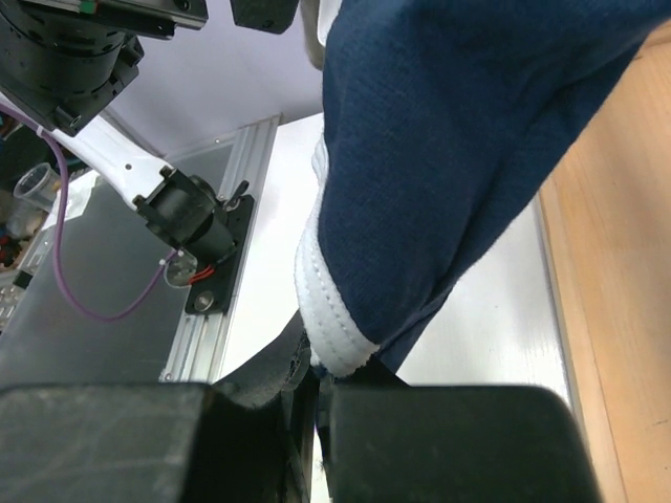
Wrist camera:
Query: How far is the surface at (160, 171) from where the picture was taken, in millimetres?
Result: Approx. 479 mm
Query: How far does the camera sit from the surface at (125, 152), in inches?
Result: Approx. 18.2 in
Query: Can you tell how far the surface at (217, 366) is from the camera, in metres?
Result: Approx. 0.498 m
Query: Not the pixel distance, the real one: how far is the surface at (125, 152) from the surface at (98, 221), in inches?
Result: Approx. 16.5 in
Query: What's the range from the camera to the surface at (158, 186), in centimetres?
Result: Approx. 47.5 cm
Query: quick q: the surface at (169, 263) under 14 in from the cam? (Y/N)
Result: N
